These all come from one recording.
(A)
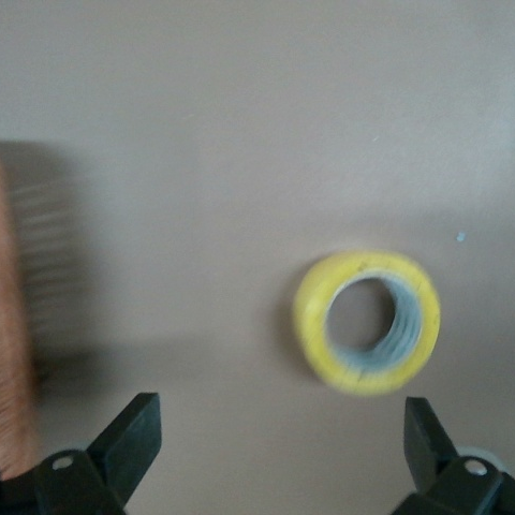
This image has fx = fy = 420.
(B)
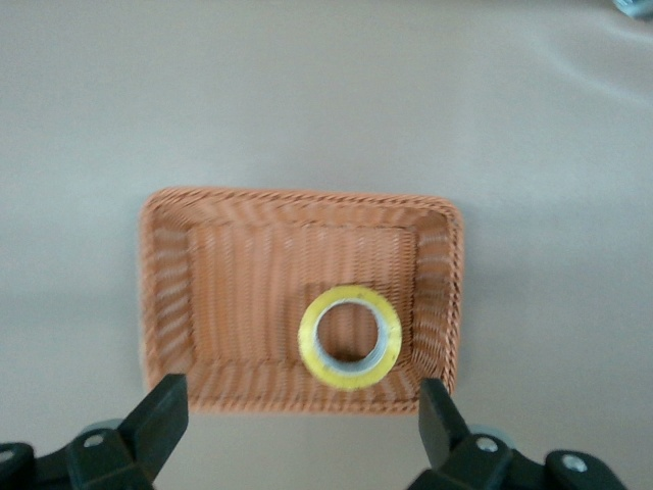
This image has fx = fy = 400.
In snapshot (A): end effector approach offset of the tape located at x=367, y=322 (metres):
0.20
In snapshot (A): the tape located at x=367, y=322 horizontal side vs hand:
right
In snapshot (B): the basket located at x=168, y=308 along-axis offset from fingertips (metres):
0.28
